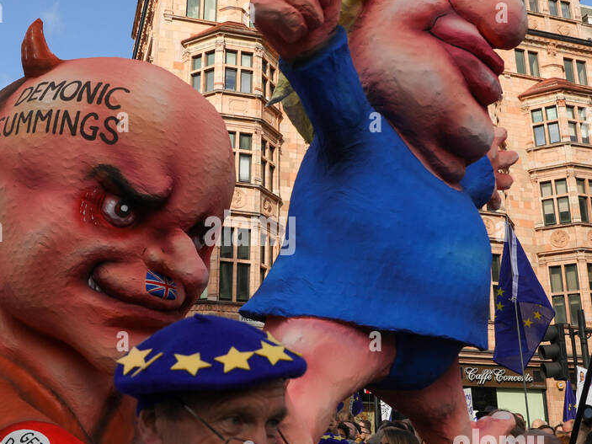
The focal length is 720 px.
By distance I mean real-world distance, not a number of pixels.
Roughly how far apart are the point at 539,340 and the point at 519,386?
52.0ft

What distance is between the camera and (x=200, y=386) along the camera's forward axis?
43.1 inches

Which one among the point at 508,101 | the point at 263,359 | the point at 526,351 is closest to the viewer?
the point at 263,359

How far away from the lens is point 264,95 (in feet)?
63.3

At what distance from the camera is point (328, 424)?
209 cm

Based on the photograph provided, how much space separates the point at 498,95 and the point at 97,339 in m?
1.72

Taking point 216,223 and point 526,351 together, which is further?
point 526,351

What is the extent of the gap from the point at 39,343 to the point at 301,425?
0.86 meters

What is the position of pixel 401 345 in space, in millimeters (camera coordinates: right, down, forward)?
(335, 394, 2301)

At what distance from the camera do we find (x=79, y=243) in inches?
81.7

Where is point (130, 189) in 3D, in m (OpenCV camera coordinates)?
(-0.50, -0.10, 2.13)

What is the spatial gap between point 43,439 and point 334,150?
1.26 m

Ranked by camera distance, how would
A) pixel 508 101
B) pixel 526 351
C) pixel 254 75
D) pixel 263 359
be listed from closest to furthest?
1. pixel 263 359
2. pixel 526 351
3. pixel 254 75
4. pixel 508 101

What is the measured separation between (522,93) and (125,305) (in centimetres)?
2211

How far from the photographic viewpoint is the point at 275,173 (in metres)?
19.4

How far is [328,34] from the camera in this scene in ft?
6.70

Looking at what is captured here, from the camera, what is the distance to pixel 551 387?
19955 millimetres

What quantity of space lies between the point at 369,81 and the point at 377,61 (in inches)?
2.8

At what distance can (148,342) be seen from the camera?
1225 millimetres

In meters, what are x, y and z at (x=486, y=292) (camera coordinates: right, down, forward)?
(0.67, 0.25, 2.56)

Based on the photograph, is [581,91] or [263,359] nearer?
[263,359]

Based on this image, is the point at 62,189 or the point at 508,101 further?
the point at 508,101

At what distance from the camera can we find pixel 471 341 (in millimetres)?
2431
